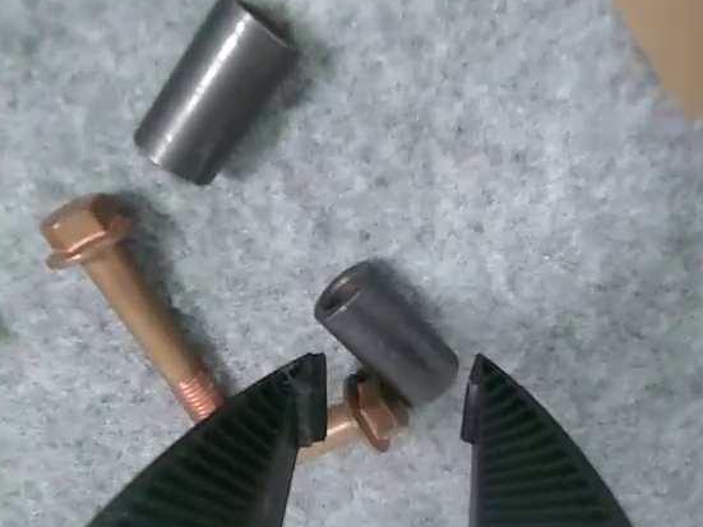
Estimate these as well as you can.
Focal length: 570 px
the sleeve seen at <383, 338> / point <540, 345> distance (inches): 2
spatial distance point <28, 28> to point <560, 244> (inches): 5
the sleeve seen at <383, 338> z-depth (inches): 5
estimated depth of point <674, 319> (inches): 6
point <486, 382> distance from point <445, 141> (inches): 2
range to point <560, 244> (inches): 6
